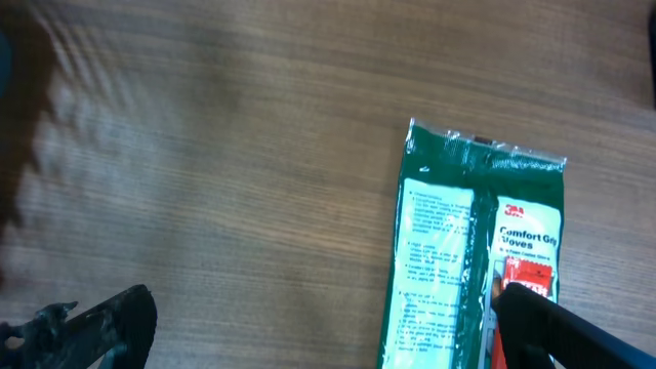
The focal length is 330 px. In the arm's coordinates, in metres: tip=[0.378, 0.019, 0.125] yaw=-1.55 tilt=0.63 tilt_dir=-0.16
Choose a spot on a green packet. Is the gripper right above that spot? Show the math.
Green packet: at (479, 221)
Spot straight below the gripper: (301, 267)
Gap right in the image ≈ 0.125 m
Gap up in the image ≈ 0.032 m
Image right, in the arm's axes = (cos(yaw), sin(yaw)) = (cos(-1.55), sin(-1.55)) = (0.021, -1.000)
Image up, in the arm's axes = (-sin(yaw), cos(yaw)) = (1.000, 0.021)
Move = gap right * image right + gap up * image up = 0.125 * (0.021, -1.000) + 0.032 * (1.000, 0.021) = (0.035, -0.124) m
Goal = tip + move = (0.378, 0.019) + (0.035, -0.124) = (0.413, -0.105) m
Length of the move = sqrt(0.035^2 + (-0.124)^2) = 0.129 m
Lined up (within 0.02 m)? 0.129 >= 0.02, so no
